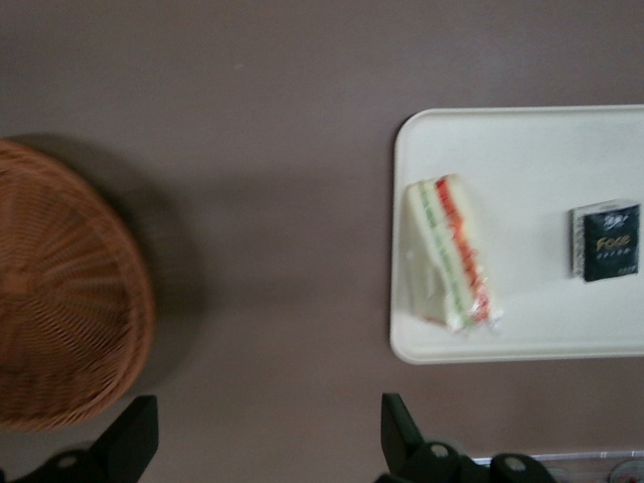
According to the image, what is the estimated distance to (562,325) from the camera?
43.4cm

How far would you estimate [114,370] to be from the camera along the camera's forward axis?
387 mm

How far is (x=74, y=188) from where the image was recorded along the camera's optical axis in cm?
32.5

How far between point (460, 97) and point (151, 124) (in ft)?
0.956

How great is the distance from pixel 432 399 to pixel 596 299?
21.3 cm

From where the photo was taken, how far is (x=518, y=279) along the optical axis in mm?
417

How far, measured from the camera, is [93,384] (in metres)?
0.396

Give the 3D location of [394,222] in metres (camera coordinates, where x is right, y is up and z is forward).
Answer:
(0.071, 0.024, 0.395)

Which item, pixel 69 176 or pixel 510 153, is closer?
pixel 69 176

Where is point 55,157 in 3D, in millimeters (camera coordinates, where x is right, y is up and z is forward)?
(-257, 85, 371)

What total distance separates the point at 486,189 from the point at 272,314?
0.843ft

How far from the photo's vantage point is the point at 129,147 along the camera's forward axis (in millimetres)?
370

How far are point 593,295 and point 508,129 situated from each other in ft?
0.687

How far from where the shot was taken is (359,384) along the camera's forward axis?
45.1cm

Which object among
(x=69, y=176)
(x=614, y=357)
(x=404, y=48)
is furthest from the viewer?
(x=614, y=357)

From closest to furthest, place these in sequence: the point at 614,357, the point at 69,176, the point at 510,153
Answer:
the point at 69,176, the point at 510,153, the point at 614,357

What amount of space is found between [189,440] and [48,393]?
0.161m

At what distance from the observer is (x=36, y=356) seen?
41.3 centimetres

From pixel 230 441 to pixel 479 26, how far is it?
0.516 m

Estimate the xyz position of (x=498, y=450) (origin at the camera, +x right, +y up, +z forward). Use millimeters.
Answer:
(216, -253, 481)

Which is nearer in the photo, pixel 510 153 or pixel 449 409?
pixel 510 153

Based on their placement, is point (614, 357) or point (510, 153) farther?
point (614, 357)

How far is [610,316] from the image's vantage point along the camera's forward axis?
0.432m
